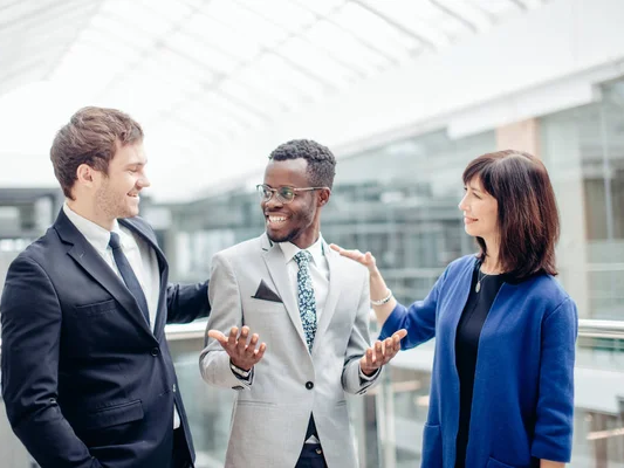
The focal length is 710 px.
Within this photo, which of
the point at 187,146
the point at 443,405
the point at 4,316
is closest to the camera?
the point at 4,316

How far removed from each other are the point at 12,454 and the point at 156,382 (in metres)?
1.41

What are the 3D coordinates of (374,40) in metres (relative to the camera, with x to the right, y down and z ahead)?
(1.12, -3.51, 12.94)

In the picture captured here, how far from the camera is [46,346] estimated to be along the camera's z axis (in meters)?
1.89

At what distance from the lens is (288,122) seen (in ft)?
56.6

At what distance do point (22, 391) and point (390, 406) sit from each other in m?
2.34

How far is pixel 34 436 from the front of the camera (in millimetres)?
1864

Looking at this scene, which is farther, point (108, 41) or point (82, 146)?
point (108, 41)

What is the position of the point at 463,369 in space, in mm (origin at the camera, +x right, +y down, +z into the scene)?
(471, 422, 2235)

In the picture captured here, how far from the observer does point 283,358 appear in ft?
7.33

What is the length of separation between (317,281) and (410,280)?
39.9 feet

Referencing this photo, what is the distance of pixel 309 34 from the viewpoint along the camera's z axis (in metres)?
13.9

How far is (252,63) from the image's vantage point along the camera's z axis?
53.2 ft

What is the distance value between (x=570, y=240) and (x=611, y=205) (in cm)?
94

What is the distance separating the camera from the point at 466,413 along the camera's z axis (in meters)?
2.22

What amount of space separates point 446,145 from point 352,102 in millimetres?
2576

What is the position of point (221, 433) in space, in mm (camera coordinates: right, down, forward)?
(-576, 1274, 4540)

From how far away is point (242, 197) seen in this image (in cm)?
2120

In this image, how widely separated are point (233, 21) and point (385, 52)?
3457 millimetres

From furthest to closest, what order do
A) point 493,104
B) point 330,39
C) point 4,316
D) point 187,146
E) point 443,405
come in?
1. point 187,146
2. point 330,39
3. point 493,104
4. point 443,405
5. point 4,316

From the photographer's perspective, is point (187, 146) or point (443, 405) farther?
point (187, 146)

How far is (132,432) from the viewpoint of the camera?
80.9 inches
